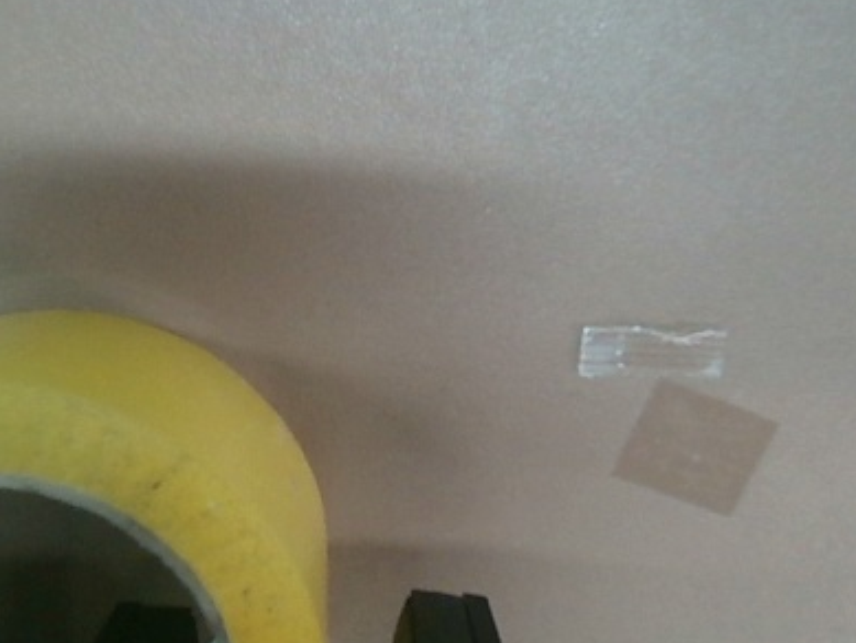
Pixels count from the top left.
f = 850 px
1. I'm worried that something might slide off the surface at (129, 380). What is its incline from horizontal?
89°
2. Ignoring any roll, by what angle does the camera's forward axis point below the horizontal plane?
75°
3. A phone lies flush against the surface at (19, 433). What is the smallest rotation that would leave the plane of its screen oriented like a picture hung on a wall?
85°
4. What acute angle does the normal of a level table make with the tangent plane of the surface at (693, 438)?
90°
